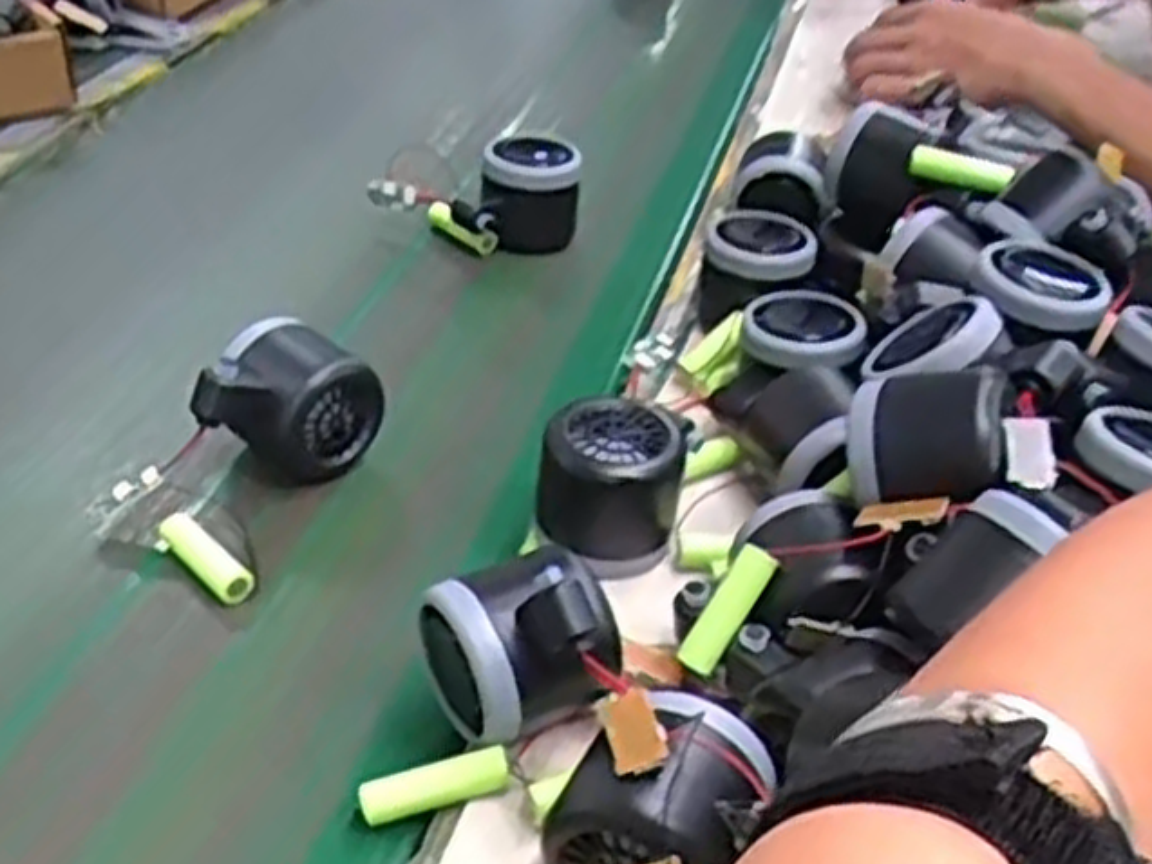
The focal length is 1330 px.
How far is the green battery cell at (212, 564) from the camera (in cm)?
53.2
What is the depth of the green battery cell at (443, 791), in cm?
43.8
